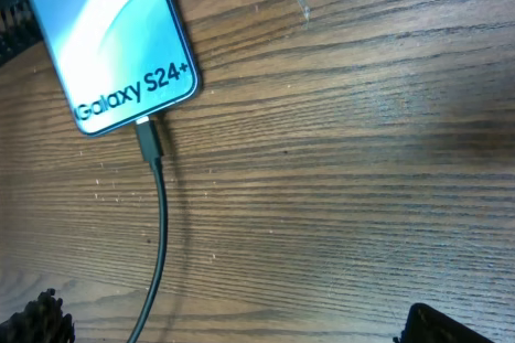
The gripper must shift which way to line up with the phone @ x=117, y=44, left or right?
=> Left.
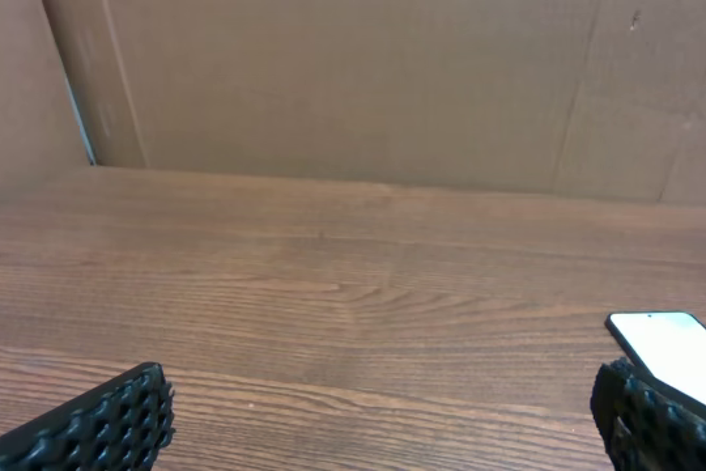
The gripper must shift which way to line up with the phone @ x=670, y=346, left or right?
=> Right.
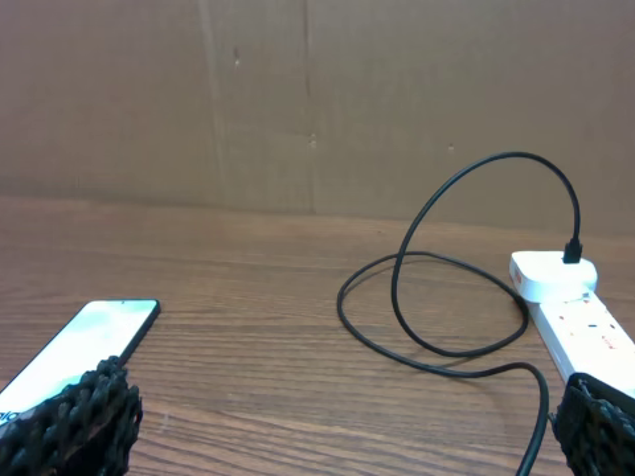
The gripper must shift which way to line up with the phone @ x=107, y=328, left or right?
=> Left.
